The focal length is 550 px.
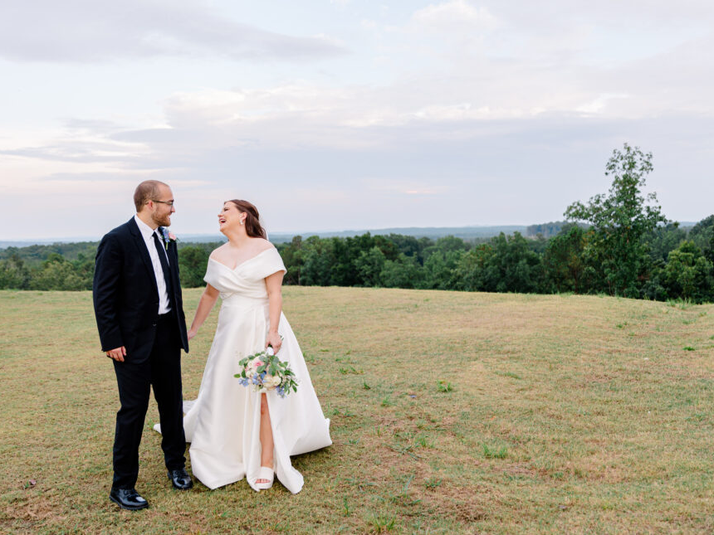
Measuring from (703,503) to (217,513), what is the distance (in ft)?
13.4

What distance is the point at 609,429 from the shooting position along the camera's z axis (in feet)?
22.0

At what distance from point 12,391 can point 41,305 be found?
45.3ft

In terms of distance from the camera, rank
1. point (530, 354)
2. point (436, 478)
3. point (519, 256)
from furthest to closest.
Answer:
point (519, 256) → point (530, 354) → point (436, 478)

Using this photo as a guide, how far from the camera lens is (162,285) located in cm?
494

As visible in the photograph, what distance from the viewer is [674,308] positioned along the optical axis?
1662 centimetres

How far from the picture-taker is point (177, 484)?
5.18 metres

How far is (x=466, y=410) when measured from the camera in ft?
24.8

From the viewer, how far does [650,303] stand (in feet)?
58.1

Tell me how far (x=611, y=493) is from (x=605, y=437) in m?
1.68

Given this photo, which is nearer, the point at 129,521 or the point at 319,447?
the point at 129,521

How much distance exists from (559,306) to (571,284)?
153ft

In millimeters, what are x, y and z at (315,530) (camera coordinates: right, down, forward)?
(-321, 2065, 4342)

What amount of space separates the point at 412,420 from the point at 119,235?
14.0ft

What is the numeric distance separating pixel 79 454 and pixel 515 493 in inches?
182

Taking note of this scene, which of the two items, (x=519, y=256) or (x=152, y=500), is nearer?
(x=152, y=500)

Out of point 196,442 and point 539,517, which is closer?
point 539,517

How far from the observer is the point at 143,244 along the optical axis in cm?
479

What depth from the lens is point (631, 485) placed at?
501cm

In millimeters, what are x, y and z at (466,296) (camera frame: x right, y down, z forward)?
(4331, 1156, 21732)

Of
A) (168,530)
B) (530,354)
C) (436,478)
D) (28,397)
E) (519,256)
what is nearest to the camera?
(168,530)

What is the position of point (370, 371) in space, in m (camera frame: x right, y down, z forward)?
(0.25, 1.90, 10.11)

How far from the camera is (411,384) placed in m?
9.01
